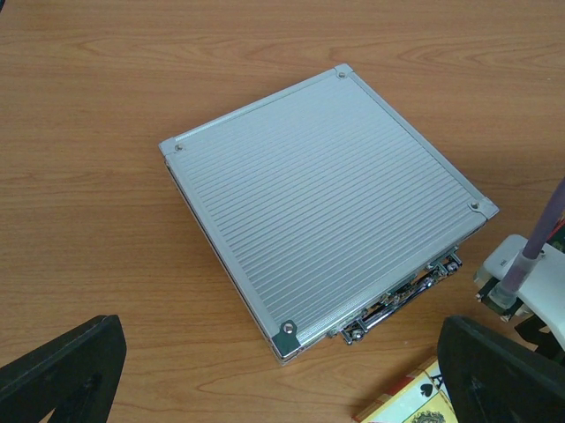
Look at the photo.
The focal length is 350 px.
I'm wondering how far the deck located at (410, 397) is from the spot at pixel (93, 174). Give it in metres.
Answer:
0.357 metres.
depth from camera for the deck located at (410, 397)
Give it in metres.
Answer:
0.273 metres.
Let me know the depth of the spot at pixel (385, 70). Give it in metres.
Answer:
0.432 metres.
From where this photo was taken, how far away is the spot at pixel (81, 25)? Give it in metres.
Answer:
0.428 metres.
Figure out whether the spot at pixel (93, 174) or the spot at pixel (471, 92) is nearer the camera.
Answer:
The spot at pixel (93, 174).
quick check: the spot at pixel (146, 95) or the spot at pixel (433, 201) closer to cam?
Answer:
The spot at pixel (433, 201).
